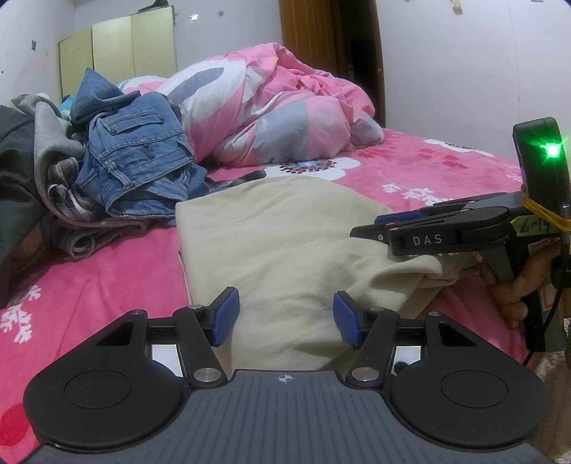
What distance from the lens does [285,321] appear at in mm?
142

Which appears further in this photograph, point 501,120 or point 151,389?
point 501,120

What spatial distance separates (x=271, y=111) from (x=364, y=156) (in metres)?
0.260

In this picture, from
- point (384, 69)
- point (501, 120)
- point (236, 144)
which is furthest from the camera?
point (384, 69)

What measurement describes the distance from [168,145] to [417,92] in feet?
6.239

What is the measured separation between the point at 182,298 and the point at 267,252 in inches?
3.59

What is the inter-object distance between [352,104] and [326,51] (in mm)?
1822

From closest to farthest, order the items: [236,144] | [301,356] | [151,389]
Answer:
[151,389] < [301,356] < [236,144]

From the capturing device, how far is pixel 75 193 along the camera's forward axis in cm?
29.5

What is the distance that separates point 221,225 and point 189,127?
1.260 ft

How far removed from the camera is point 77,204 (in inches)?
11.55

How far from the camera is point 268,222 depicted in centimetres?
25.9

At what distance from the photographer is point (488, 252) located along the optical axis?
6.14 inches

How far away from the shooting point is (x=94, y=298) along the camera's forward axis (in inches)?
8.80

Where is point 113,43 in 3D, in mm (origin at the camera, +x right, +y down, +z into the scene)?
(-1424, -1564, 1394)

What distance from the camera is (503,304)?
0.155 m

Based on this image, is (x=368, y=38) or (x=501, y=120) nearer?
(x=501, y=120)

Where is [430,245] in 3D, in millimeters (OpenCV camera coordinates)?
(93, 7, 155)

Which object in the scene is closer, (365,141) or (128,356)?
(128,356)

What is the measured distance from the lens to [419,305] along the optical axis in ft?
0.544

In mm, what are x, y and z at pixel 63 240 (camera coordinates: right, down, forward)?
(-362, 9, 319)

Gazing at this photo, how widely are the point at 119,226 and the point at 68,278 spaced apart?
0.375ft

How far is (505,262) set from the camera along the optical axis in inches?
5.82
